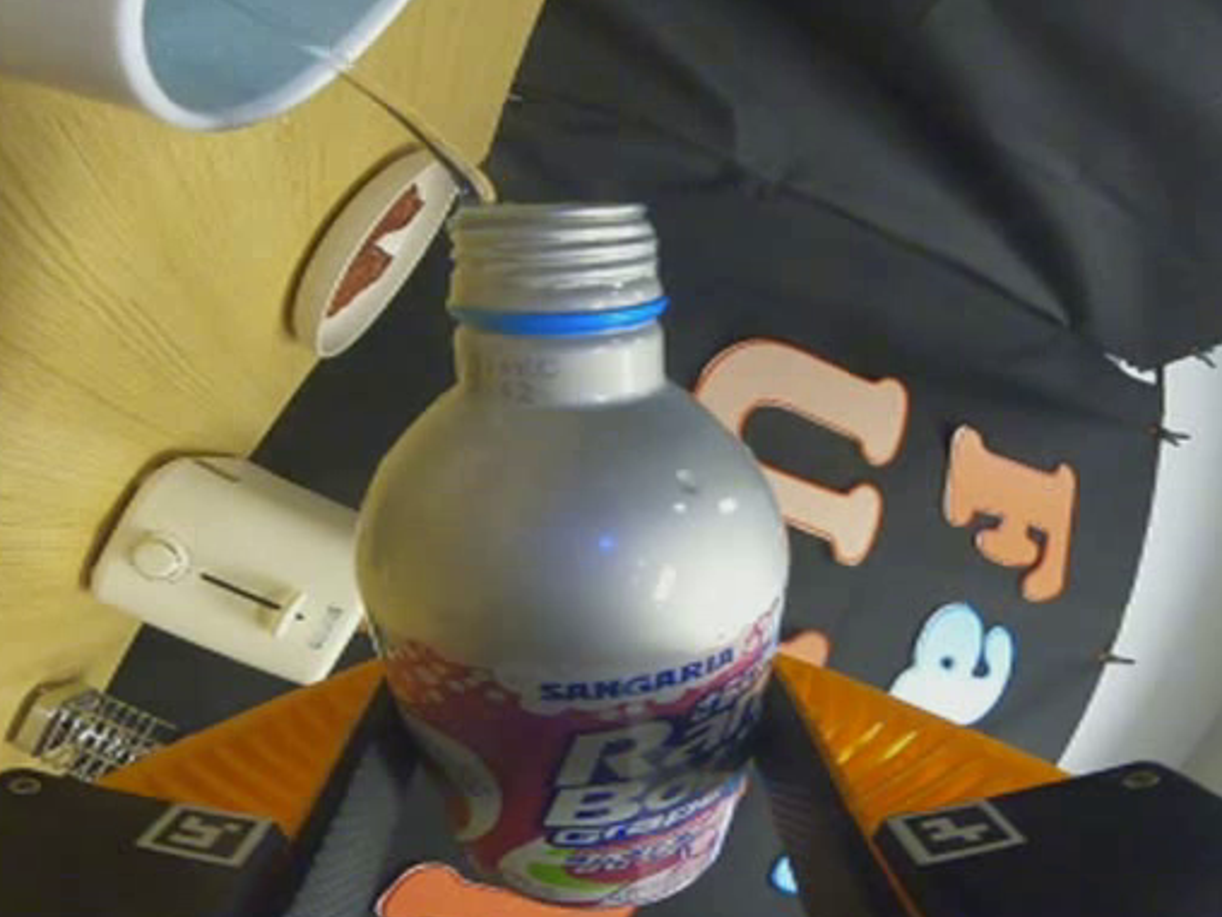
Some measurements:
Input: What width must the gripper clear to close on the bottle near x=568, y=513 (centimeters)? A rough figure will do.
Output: 6 centimeters.
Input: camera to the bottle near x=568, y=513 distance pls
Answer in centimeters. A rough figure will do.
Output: 9 centimeters.
